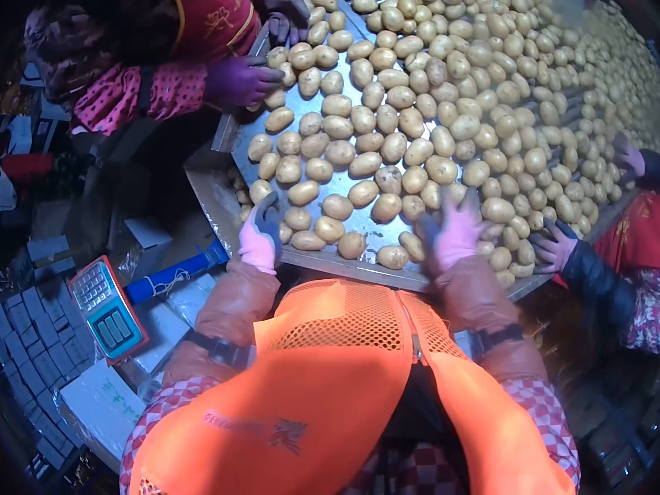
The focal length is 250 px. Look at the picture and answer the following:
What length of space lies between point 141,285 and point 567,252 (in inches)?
44.05

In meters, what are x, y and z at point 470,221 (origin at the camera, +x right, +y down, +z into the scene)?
(0.263, -0.047, 0.424)

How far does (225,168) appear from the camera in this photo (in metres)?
0.836

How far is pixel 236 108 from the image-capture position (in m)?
0.471

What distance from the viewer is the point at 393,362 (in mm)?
207

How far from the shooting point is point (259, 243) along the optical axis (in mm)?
420

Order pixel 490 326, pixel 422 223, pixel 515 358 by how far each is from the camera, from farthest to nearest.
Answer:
pixel 422 223
pixel 490 326
pixel 515 358

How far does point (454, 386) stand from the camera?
171 millimetres

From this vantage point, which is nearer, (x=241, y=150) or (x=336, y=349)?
(x=336, y=349)

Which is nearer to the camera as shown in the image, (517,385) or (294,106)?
(517,385)

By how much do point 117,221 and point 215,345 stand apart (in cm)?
135.9

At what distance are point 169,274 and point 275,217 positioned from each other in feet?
1.676

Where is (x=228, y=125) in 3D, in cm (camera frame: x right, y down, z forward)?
(-22.5, -26.4, 47.9)

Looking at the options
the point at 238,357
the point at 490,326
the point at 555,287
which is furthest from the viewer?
the point at 555,287

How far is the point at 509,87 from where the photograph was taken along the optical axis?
0.367m

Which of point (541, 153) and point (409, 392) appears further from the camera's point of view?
point (541, 153)

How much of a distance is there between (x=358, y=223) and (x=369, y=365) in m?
0.369

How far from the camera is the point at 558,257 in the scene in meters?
0.400

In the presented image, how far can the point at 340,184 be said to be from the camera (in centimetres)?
52.3

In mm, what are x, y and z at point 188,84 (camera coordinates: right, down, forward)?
(-245, -275, 316)

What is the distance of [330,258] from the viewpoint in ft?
1.689

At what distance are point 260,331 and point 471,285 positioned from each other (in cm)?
33.5

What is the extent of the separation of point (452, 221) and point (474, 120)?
0.683ft
